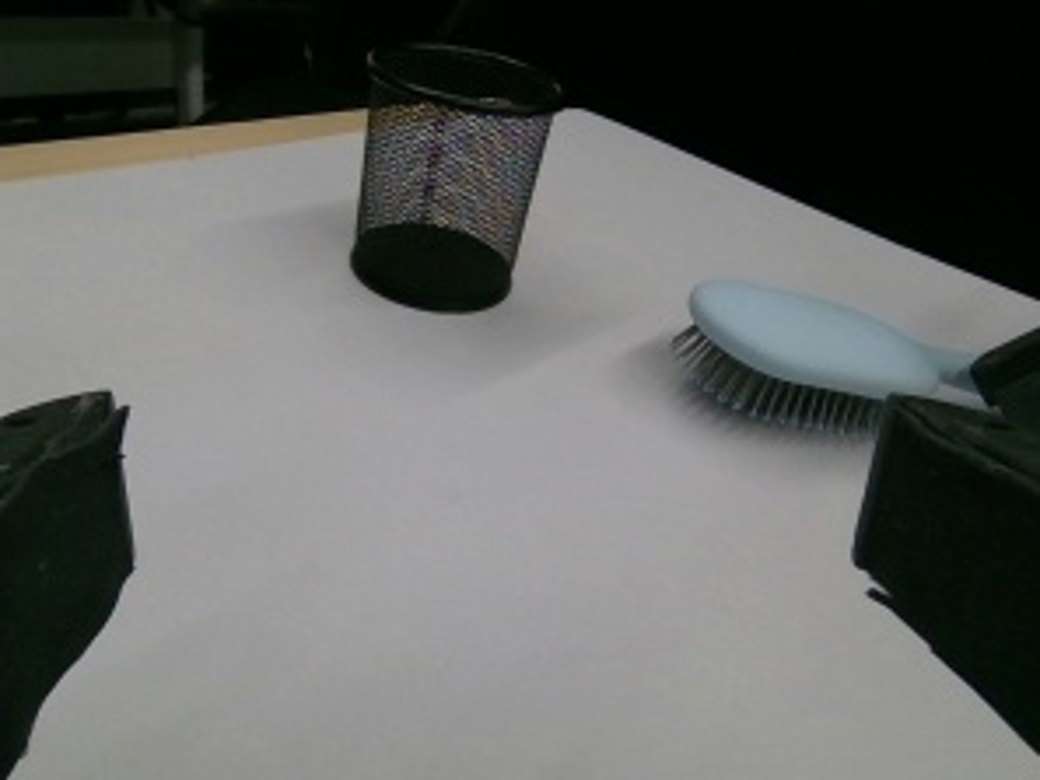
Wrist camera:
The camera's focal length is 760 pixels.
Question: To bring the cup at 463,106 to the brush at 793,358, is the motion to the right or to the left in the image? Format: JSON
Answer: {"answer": "right"}

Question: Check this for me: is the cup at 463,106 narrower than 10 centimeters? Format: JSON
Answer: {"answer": true}

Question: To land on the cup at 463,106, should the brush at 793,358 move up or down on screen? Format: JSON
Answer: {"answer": "up"}

